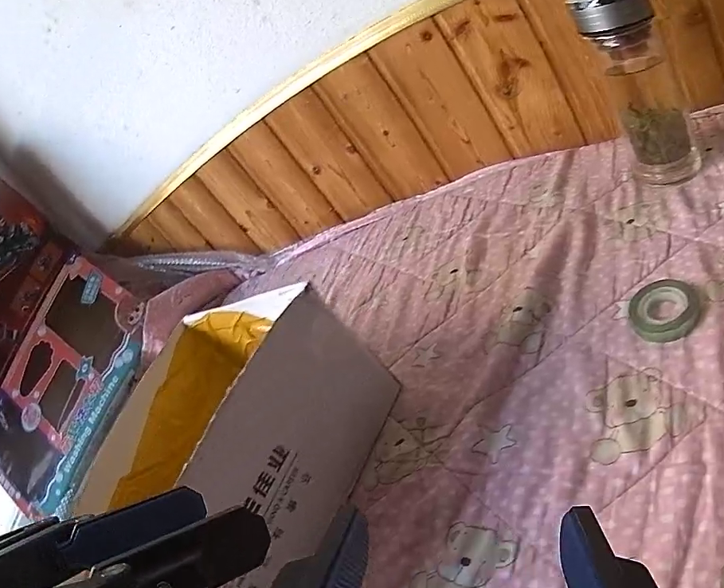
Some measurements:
[request] Give me the range from the camera to pixel [664, 335]. Give it in millimetres. Roughly is fine. Tell me briefly.
[reply] Roughly 259mm from the viewpoint.
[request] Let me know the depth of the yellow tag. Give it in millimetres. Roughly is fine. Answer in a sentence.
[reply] This image doesn't seem to have a yellow tag in it.
[request] Locate the green tape roll and estimate the distance from the camera (millimetres).
[reply] [664, 311], 277mm
